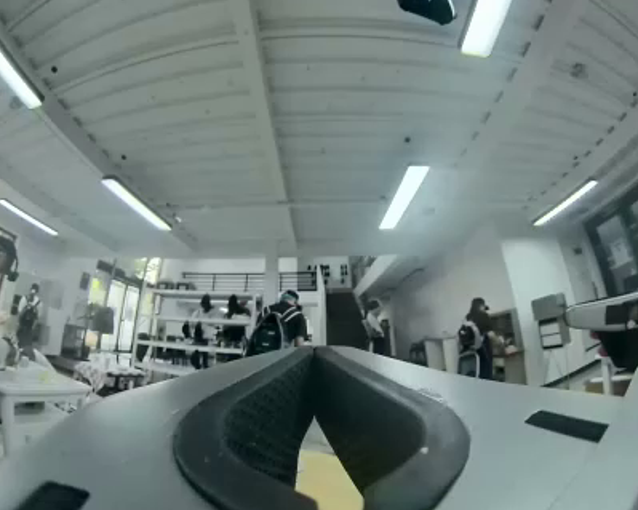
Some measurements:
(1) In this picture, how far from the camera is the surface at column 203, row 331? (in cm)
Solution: 344.3 cm.
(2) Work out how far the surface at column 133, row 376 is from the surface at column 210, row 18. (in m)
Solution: 3.702 m.
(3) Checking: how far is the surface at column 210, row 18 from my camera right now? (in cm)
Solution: 99.9 cm.
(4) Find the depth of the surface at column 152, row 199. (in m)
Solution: 2.790 m.
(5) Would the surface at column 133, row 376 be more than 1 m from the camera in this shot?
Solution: Yes.
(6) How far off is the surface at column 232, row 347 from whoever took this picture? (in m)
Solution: 3.419 m.
